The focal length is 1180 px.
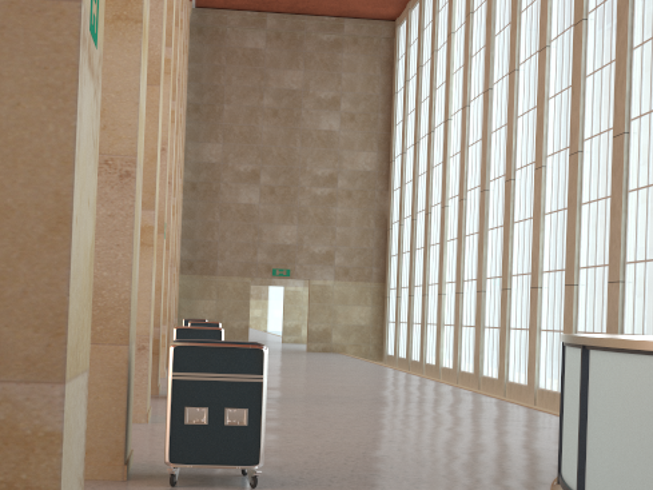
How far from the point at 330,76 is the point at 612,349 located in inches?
2041

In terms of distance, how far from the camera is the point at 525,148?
36712 millimetres

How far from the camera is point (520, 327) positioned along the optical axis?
119 feet

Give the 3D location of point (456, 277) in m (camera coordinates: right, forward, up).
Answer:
(4.92, 44.81, -1.22)

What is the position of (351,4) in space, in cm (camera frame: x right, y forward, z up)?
(126, 5902, 1188)

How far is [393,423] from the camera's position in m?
20.9

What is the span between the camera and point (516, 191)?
37.5 m

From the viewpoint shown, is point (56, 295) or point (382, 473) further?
point (382, 473)

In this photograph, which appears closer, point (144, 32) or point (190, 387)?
point (190, 387)

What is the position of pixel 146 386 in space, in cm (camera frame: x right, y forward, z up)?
(-296, 1936, -233)

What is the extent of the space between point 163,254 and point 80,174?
19.5 metres

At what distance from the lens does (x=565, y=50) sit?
109 feet

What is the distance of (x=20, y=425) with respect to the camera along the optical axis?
628 centimetres

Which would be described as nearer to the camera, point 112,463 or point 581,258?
point 112,463

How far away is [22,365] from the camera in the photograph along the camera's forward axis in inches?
248

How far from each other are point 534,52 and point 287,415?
18.5 metres

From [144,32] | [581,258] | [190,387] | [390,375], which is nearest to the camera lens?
[190,387]

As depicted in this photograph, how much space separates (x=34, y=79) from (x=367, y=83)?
5585 centimetres

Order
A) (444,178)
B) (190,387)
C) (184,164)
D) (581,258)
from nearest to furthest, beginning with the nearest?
(190,387) → (581,258) → (444,178) → (184,164)

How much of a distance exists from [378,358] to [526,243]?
25779 millimetres

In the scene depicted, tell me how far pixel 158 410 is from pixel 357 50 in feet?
138

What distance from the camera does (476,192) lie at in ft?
141

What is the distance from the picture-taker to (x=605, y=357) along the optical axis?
1078 cm
